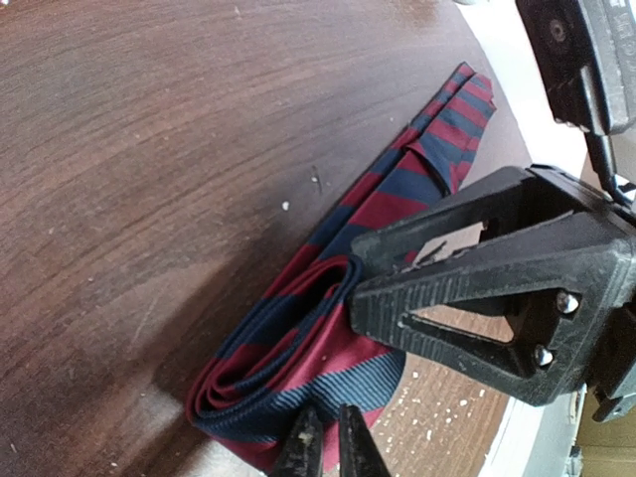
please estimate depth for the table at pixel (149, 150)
approx. 4.0 inches
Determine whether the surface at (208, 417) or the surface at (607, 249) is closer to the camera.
the surface at (607, 249)
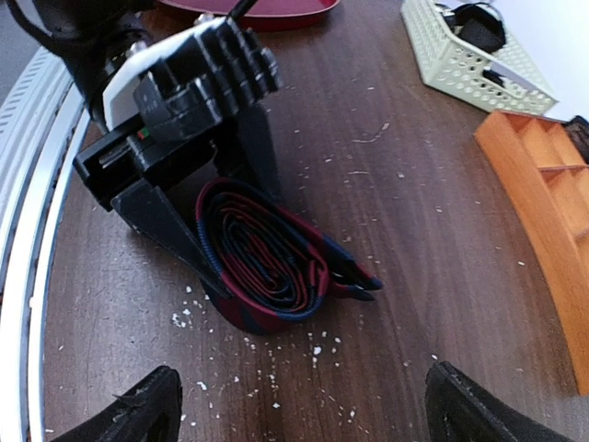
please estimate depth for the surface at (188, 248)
approx. 5.6 inches
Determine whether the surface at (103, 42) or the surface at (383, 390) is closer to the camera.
the surface at (103, 42)
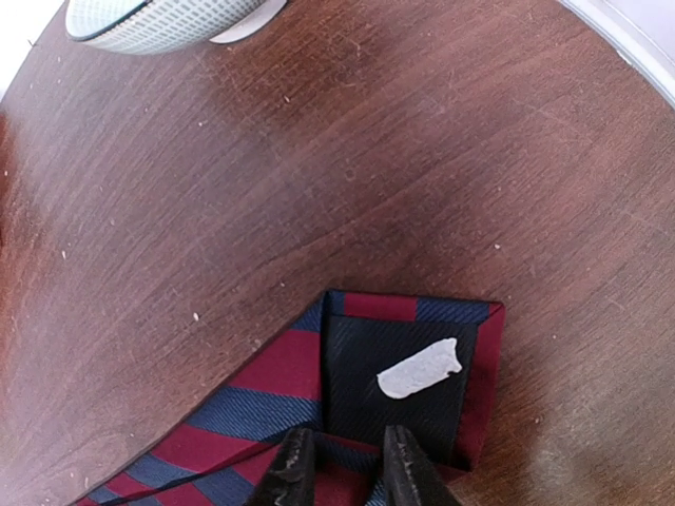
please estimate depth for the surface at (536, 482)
approx. 3.1 inches
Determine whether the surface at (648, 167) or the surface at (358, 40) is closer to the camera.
the surface at (648, 167)
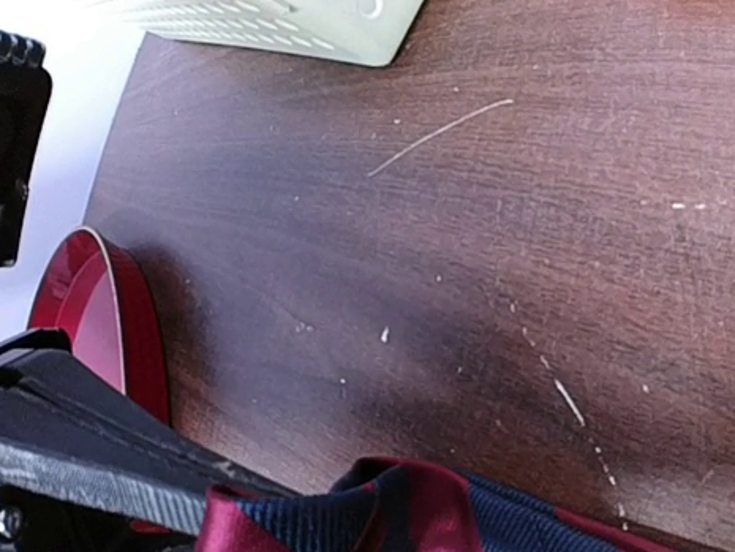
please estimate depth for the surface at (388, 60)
approx. 6.9 inches
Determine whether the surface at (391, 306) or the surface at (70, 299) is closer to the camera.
the surface at (391, 306)
